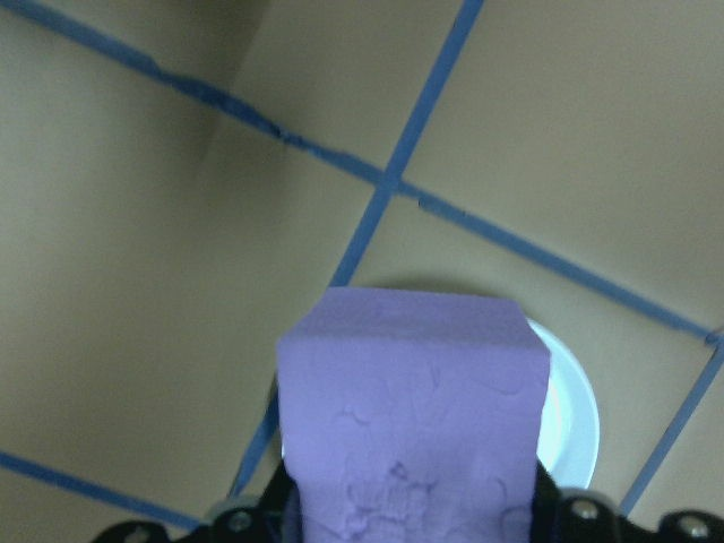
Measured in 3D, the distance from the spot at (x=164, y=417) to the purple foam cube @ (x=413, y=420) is 0.21 metres.
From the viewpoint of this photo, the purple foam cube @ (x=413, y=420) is 0.12 metres away.
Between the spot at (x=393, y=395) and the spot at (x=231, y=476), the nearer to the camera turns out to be the spot at (x=393, y=395).
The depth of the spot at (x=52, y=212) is 0.26 metres.
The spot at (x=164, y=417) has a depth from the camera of 0.29 metres.
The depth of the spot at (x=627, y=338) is 0.31 metres.
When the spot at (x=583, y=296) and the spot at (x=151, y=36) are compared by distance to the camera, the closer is the spot at (x=151, y=36).
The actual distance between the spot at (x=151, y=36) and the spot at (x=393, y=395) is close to 0.22 metres.
